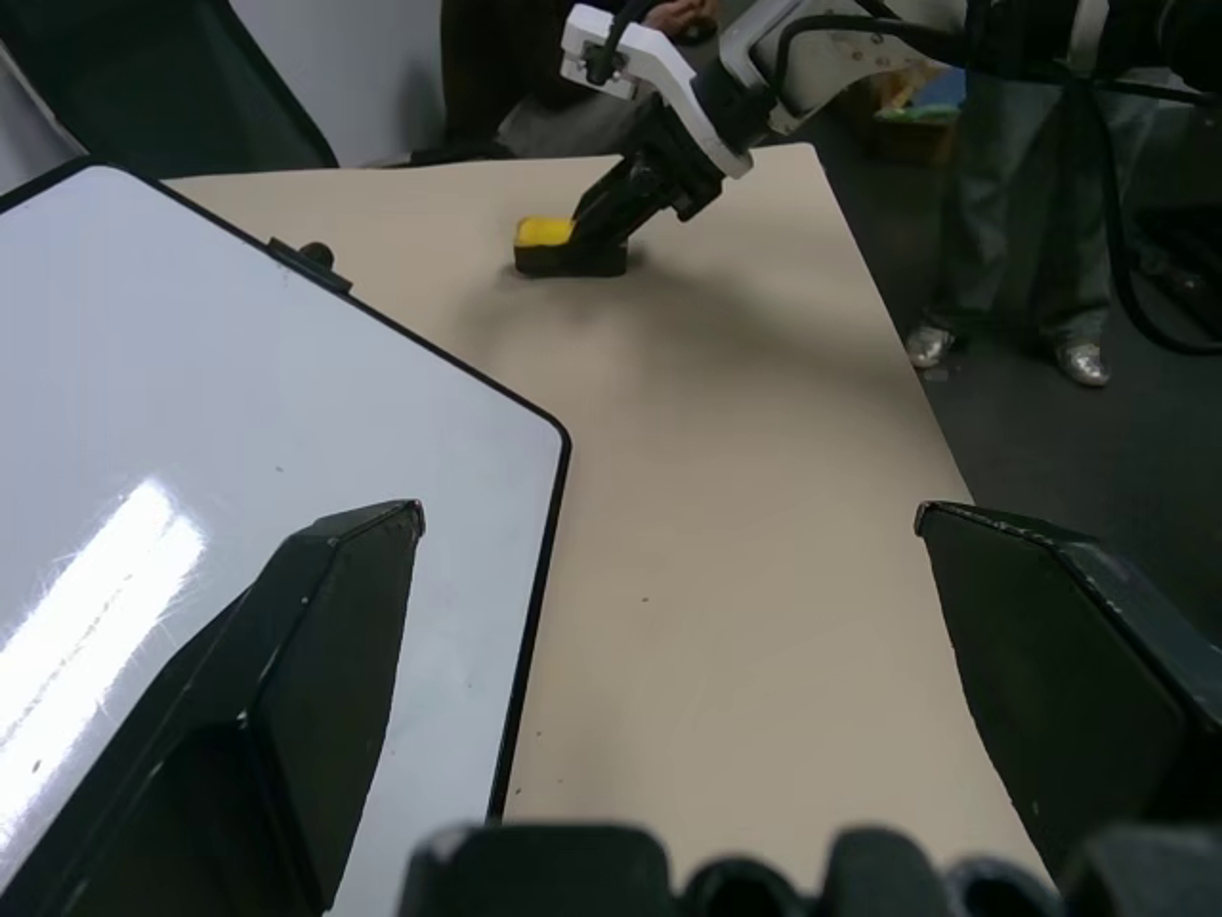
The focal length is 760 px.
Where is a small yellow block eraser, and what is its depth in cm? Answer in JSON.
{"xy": [537, 230], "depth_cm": 45.7}
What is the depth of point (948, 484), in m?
0.299
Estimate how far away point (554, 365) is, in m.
0.376
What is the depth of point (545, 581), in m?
0.259
